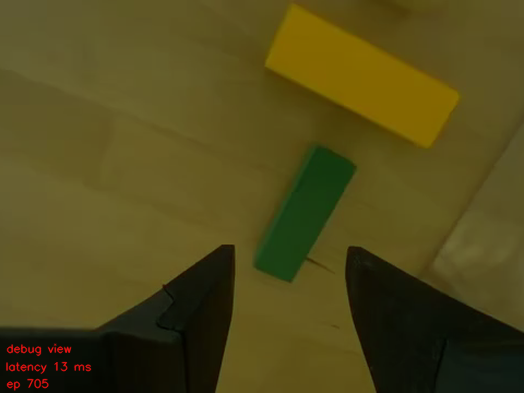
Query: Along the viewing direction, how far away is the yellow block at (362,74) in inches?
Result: around 7.1 inches
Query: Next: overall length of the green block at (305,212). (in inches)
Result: around 3.2 inches
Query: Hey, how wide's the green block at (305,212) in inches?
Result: around 1.1 inches
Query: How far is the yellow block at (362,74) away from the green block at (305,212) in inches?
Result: around 3.1 inches
